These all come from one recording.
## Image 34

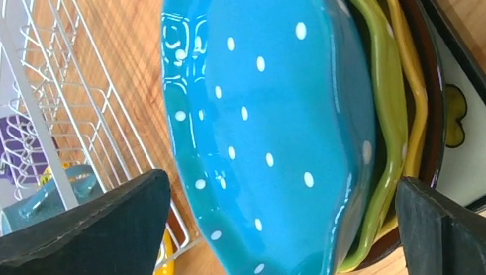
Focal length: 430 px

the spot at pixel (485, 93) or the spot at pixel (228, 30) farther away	The spot at pixel (228, 30).
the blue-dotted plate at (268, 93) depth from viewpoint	8.0 inches.
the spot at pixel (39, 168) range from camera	30.3 inches.
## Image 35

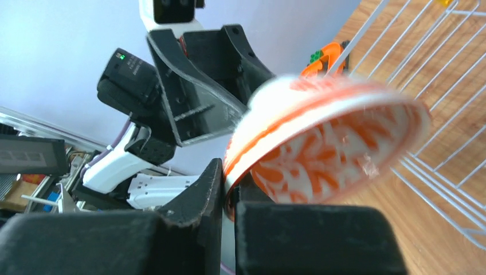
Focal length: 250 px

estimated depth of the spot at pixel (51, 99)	25.4 inches.
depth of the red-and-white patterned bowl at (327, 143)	6.3 inches.
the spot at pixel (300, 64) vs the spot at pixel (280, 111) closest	The spot at pixel (280, 111).
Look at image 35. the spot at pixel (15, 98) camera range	24.9 inches.
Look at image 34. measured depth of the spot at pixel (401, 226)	5.3 inches.
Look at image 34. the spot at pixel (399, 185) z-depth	5.4 inches.
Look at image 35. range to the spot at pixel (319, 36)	25.9 inches.
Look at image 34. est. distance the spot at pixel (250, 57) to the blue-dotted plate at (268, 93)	0.9 inches.
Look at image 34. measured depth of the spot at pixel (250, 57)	8.4 inches.
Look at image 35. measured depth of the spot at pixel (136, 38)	23.5 inches.
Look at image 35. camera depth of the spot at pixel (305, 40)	26.0 inches.
